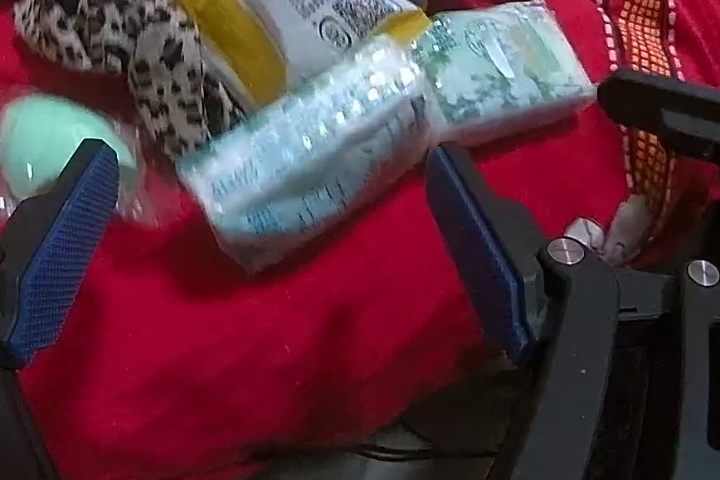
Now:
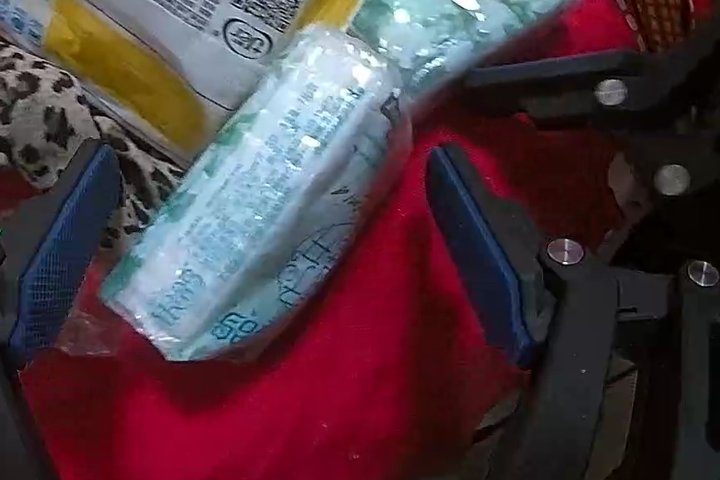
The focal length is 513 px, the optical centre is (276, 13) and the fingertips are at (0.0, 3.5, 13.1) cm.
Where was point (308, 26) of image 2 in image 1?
[379, 36]
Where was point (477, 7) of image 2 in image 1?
[513, 76]
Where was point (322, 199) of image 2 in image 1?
[354, 150]
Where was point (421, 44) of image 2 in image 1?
[467, 90]
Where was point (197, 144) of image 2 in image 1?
[272, 94]
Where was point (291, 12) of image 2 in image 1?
[371, 25]
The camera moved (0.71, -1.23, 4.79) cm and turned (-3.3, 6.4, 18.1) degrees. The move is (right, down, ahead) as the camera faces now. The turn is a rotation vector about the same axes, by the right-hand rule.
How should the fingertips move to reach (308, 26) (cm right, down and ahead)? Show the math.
Same point in image 1: (379, 36)
Lens distortion: small
Corrected for the turn = (379, 36) rotated by (3.3, -6.4, -18.1) degrees = (319, -17)
Parallax in y = -17 - 26 = -43 px
Pixels from centre = -17 - 13 = -30 px
Depth = (focal length * move down - pixels from centre * move ahead) / parallax = (513 * (-1.23) - (-30) * 4.79) / (-43) = (-630.99 - (-143.7)) / (-43) = -487.29 / (-43) = 11.3 cm
Right of the camera = (x - centre x) * depth / focal length = (308 - 276) * 11.3 / 513 = 0.7 cm
Down from the camera = (y - centre y) * depth / focal length = (26 - 13) * 11.3 / 513 = 0.3 cm
Offset = (right, down, depth) - fingertips = (0.7, 0.3, 11.3) - (0.0, 3.5, 13.1) = (0.7, -3.2, -1.8) cm
Between the fingers? no
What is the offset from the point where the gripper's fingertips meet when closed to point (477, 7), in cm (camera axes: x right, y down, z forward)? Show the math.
Same point in image 1: (513, 76)
Lens distortion: too large to triangulate
Estimated depth ≈ 13.9 cm
Right of the camera ≈ 5.8 cm
Down from the camera ≈ -0.2 cm
Offset = (right, down, depth) - fingertips = (5.8, -0.2, 13.9) - (0.0, 3.5, 13.1) = (5.8, -3.7, 0.8) cm
Between the fingers? no
